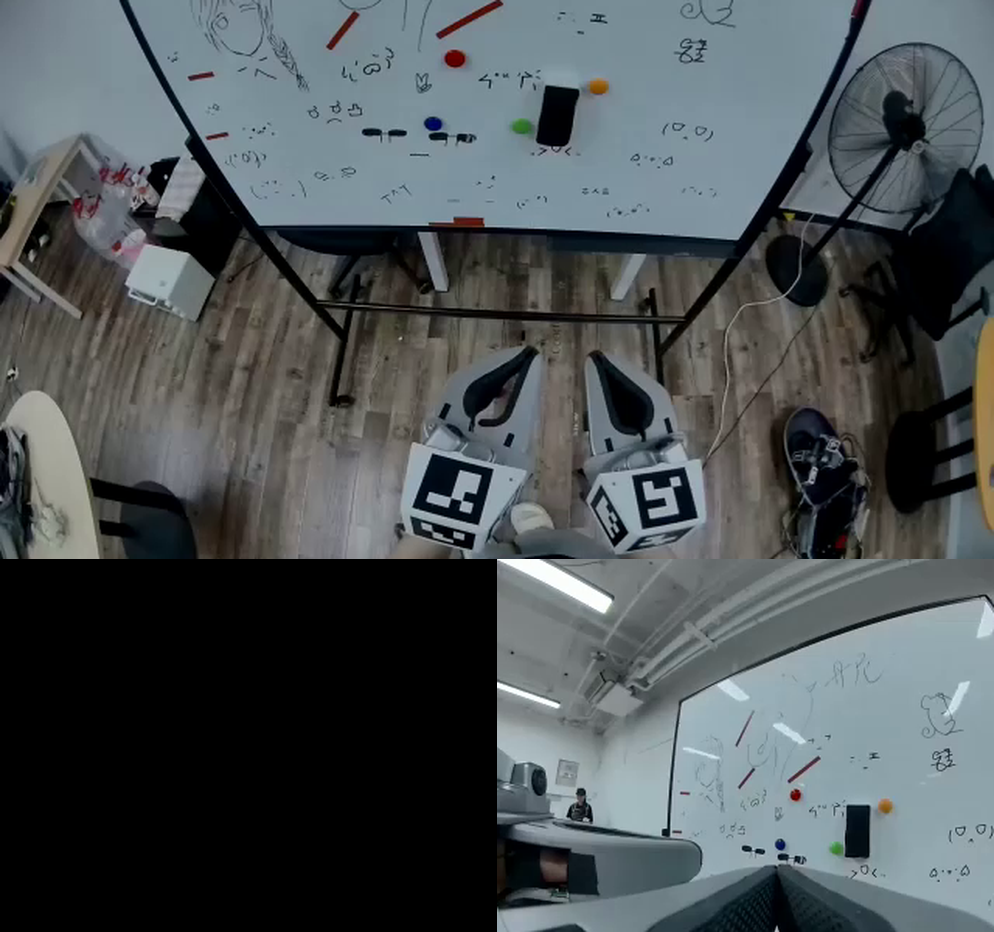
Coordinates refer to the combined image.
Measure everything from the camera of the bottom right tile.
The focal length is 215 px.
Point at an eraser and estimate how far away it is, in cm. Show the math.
Position in the image: (855, 831)
Opposite edges: (857, 804), (857, 858)
Size in the image = 858 - 804 = 54 px
Real size ≈ 11.3 cm
Depth = focal length * real size / size in the image = 215 * 11.3 / 54 = 45.0 cm
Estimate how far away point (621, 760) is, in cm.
373.0
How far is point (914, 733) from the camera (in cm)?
43.2
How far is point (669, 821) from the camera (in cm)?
80.5
